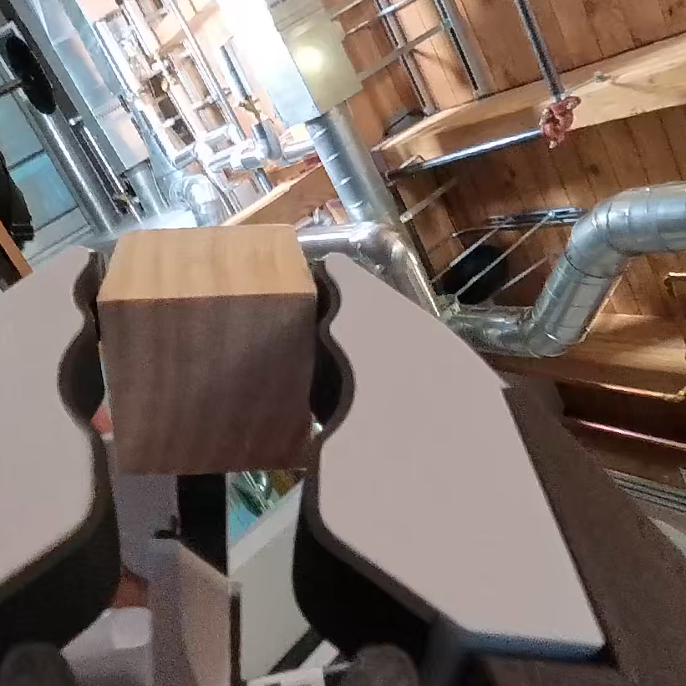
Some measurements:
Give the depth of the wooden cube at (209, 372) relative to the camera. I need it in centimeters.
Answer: around 12.0 centimeters
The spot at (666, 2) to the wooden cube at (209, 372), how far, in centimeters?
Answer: around 290.8 centimeters
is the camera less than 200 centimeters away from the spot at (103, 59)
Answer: nope
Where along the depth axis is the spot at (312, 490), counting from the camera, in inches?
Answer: around 3.1 inches
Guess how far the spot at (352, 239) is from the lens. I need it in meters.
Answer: around 2.928 meters
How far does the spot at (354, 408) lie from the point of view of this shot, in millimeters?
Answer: around 91 millimeters
